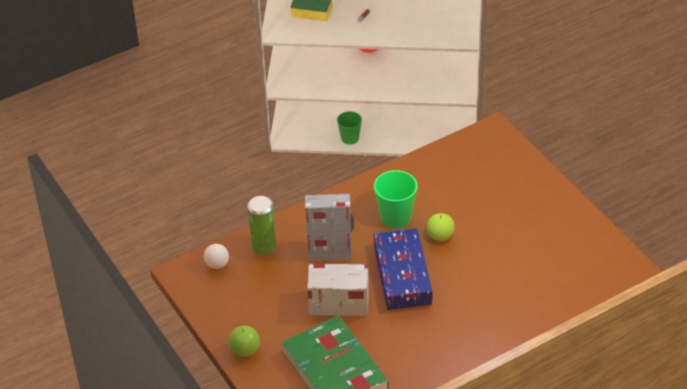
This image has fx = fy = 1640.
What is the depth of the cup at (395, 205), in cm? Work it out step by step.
Actual size: about 12.3 cm
Opposite edges: (395, 170), (395, 228)
Apparent size = 228 - 170 = 58 px
Distance from the camera = focal length * actual size / apparent size = 1640 * 12.3 / 58 = 347.8 cm
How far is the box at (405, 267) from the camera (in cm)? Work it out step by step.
Actual size: about 9.6 cm
Opposite edges: (380, 273), (425, 264)
Apparent size = sqrt((425 - 380)^2 + (273 - 264)^2) = 46 px
Distance from the camera = focal length * actual size / apparent size = 1640 * 9.6 / 46 = 342.3 cm
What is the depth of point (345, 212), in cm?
336.8
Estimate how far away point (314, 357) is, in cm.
324.9
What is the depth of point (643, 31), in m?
5.26
